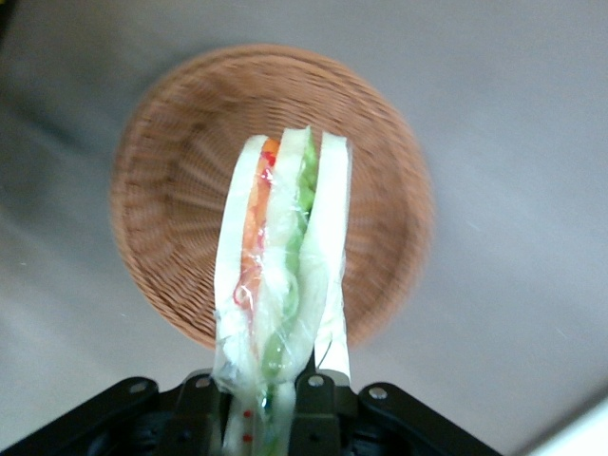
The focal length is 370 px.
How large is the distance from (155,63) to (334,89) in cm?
18.3

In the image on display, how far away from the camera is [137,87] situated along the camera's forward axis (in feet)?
1.19

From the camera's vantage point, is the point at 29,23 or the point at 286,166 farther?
the point at 29,23

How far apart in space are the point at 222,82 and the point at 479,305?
1.094 feet

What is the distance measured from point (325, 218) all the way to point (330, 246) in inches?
0.45

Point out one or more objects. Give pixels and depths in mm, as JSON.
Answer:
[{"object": "basket", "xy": [171, 190], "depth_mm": 377}, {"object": "sandwich", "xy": [281, 275], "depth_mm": 131}]

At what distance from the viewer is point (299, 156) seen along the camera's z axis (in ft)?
0.51

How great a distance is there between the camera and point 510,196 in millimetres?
348

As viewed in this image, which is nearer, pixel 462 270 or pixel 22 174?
pixel 462 270

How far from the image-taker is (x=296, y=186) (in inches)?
5.79

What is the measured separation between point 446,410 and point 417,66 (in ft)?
1.22

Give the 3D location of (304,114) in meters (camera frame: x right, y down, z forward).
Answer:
(-0.002, -0.109, 0.340)

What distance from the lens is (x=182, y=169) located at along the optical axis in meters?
0.37

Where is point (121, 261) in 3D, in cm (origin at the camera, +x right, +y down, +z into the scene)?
(-21.4, 3.3, 42.4)

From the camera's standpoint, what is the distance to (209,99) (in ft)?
1.10

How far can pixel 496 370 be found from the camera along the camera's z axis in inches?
15.83

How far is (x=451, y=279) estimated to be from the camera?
1.242ft

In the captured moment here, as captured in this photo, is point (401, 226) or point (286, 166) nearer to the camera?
point (286, 166)
